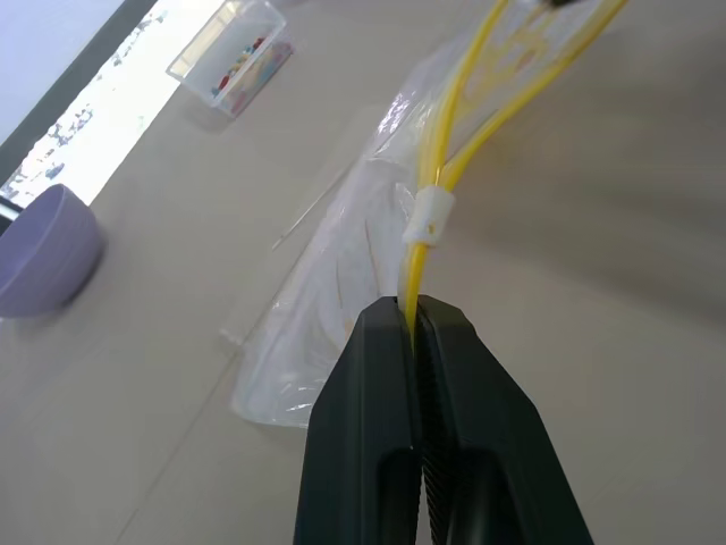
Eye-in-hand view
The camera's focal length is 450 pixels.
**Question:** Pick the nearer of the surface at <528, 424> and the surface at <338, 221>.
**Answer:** The surface at <528, 424> sits closer.

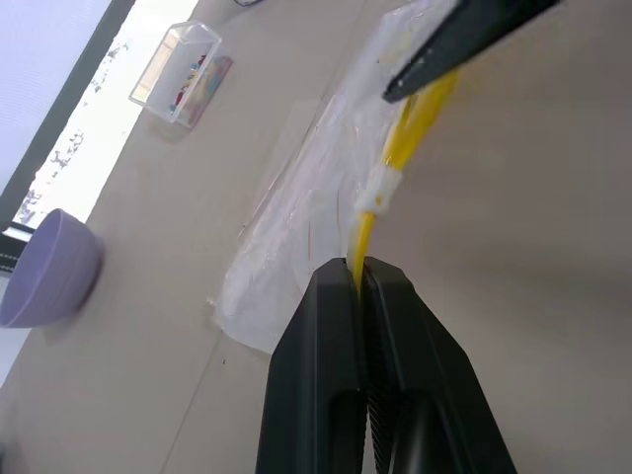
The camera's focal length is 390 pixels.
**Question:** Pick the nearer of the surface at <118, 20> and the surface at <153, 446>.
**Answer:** The surface at <153, 446> sits closer.

